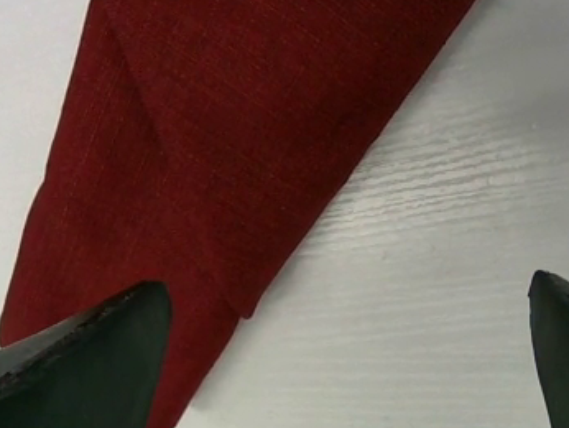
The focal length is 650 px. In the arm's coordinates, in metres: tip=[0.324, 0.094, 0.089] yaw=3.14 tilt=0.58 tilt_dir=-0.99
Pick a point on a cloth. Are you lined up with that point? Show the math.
Cloth: at (272, 55)
Going straight down, the gripper lands at: (422, 193)
Error right in the image ≈ -0.033 m
Error up in the image ≈ 0.046 m
Image right, in the arm's axes = (cos(yaw), sin(yaw)) = (cos(3.14), sin(3.14)) = (-1.000, 0.002)
Image up, in the arm's axes = (-sin(yaw), cos(yaw)) = (-0.002, -1.000)
Move = error right × image right + error up × image up = -0.033 × (-1.000, 0.002) + 0.046 × (-0.002, -1.000) = (0.033, -0.046) m
New position = tip + move = (0.324, 0.094) + (0.033, -0.046) = (0.357, 0.048) m
Length of the move = √(0.033² + (-0.046)²) = 0.057 m
Lined up (within 0.02 m)? 0.057 ≥ 0.02, so no
